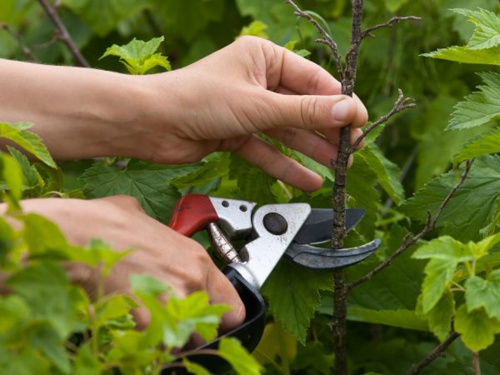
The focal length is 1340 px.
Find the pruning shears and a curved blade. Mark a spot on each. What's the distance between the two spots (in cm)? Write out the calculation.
Pruning shears: pixel (264, 246), depth ≈ 88.0 cm
Curved blade: pixel (329, 255), depth ≈ 88.0 cm
Difference across the image ≈ 4.3 cm
Depth difference = 88.0 − 88.0 = 0.0 cm
Distance = √(difference across the image² + depth difference²) = √(4.3² + 0.0²) = 4.3 cm
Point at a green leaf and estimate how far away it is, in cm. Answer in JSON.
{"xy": [138, 184], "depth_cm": 94.3}
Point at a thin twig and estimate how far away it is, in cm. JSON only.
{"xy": [417, 236], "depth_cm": 87.9}
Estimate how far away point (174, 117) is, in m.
0.91
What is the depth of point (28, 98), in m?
0.90
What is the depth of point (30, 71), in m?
0.90
